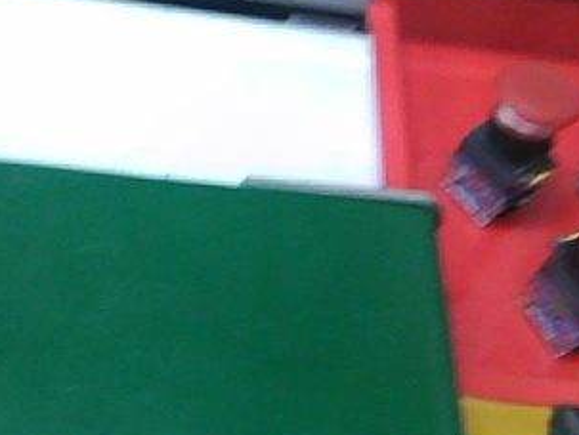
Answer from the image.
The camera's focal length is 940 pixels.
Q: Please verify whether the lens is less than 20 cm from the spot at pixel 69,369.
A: No
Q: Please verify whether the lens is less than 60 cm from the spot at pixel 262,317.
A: Yes
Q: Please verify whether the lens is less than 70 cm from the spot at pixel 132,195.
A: Yes
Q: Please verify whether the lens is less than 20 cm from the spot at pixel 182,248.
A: No
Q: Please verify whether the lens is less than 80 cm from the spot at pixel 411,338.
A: Yes
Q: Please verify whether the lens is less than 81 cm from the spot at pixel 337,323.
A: Yes
